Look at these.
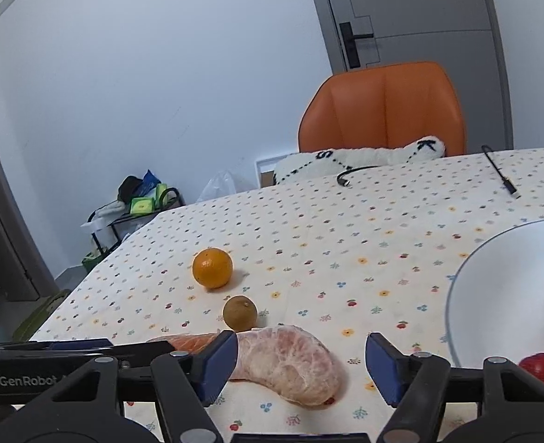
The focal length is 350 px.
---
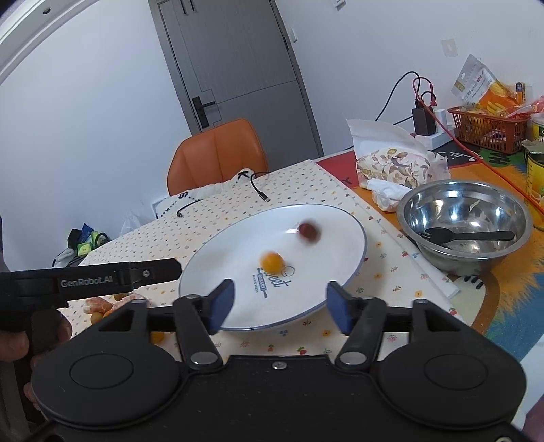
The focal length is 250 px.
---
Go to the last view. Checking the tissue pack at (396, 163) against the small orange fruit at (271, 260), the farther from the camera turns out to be the tissue pack.
